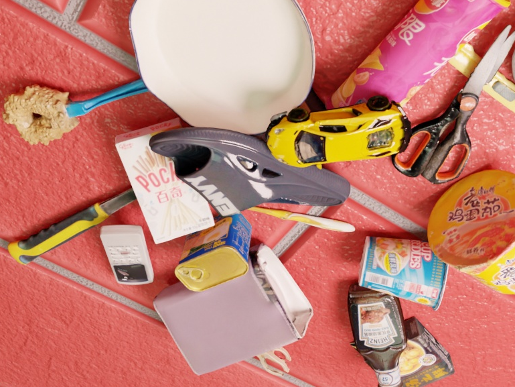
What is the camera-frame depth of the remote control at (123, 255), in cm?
90.2
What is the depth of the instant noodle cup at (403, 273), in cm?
85.0
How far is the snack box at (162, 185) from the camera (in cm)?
79.3
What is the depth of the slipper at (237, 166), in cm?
73.8
